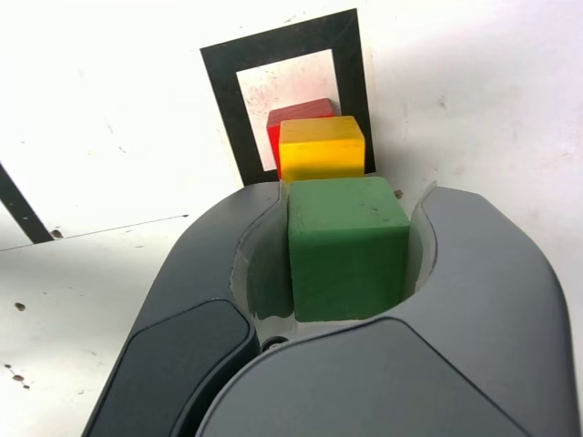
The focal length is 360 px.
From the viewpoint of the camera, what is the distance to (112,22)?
21.2 centimetres

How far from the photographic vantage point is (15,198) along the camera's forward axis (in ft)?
0.899

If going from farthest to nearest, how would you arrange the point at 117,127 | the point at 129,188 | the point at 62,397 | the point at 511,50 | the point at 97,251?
the point at 62,397 > the point at 97,251 > the point at 129,188 > the point at 117,127 > the point at 511,50

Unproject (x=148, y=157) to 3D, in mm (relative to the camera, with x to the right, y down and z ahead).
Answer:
(-101, -45, 256)

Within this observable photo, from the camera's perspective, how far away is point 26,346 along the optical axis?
1.193ft

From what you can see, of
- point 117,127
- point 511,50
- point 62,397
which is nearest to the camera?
point 511,50

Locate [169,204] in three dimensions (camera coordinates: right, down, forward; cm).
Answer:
(-9.2, -1.1, 27.6)

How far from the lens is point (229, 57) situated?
0.221 meters

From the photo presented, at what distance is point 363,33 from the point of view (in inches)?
8.40

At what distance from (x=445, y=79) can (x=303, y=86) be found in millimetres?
91

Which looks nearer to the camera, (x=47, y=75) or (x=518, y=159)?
(x=47, y=75)

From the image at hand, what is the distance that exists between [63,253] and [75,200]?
58mm

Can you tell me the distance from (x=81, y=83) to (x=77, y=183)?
7.6 cm

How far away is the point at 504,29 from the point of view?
8.33 inches

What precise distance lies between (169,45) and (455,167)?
0.692 feet

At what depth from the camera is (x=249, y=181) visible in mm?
265

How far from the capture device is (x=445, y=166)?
25.7cm

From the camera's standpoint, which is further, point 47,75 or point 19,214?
point 19,214

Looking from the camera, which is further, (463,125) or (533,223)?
(533,223)

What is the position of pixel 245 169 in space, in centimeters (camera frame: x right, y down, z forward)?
(-3.1, -3.6, 26.0)

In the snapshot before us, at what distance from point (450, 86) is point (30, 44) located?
26.6cm

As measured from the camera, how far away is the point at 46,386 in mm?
398

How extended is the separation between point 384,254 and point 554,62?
0.207m
